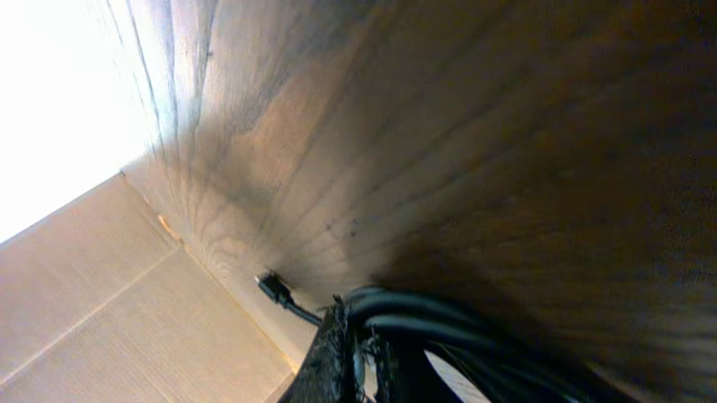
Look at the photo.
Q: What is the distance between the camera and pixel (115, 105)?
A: 23.0 cm
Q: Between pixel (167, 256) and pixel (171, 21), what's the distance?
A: 80.4 cm
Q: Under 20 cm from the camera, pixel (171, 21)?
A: yes
